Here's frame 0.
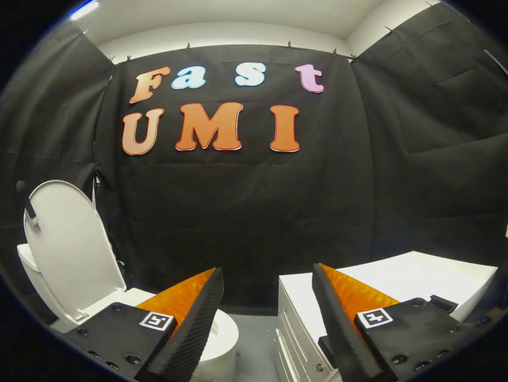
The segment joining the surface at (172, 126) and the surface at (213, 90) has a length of 365 millimeters.
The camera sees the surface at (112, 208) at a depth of 1139 millimeters.
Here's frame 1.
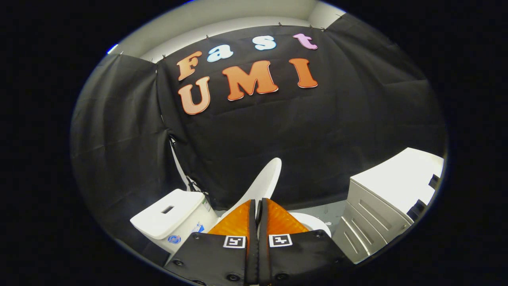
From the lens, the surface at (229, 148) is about 1008 millimeters away.
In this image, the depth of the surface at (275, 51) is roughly 758 millimeters.
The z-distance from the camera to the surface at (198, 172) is 1183 millimeters.
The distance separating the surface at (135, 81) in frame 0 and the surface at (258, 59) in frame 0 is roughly 970 millimeters.
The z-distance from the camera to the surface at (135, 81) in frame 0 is 1072 millimeters.
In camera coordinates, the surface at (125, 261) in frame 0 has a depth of 1160 millimeters.
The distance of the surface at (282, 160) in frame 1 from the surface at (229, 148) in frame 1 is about 425 millimeters.
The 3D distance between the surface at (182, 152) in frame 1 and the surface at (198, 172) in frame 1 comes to 294 millimeters.
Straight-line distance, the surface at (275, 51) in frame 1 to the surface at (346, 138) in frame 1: 1004 millimeters.
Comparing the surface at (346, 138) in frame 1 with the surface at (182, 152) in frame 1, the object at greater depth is the surface at (182, 152) in frame 1.
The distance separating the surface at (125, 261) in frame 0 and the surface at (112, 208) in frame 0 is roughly 468 millimeters.
